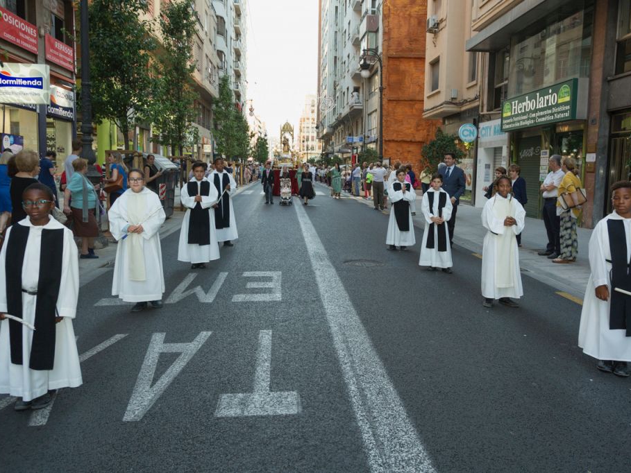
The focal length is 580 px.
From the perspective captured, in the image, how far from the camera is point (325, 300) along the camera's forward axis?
23.9 ft

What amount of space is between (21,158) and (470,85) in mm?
23451

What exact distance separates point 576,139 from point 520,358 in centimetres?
1364

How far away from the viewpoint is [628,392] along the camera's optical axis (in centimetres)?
438

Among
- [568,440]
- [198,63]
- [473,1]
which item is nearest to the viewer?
[568,440]

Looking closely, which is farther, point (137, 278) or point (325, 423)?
point (137, 278)

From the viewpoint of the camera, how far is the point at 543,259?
35.4 feet

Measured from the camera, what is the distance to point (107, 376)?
4635 millimetres

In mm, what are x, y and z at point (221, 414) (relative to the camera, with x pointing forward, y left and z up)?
(3894, 624, -1187)

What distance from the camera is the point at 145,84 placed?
1617cm

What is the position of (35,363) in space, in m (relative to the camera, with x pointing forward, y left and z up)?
(3.88, 1.85, -0.84)

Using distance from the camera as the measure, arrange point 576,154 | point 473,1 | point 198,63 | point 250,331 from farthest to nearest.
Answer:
1. point 198,63
2. point 473,1
3. point 576,154
4. point 250,331

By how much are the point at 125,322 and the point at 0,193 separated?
7021mm

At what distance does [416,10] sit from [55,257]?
4338 centimetres

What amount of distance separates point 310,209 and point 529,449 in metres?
18.9

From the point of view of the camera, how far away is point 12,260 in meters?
3.88

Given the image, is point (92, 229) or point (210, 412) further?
point (92, 229)

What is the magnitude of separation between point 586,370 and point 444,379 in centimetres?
129

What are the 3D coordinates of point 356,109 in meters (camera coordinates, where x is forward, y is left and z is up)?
(58.06, -4.10, 12.64)

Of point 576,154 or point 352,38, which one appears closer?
point 576,154

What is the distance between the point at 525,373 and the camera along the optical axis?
15.5 feet

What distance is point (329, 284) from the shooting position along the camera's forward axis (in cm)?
827

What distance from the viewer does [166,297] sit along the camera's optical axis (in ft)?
24.4
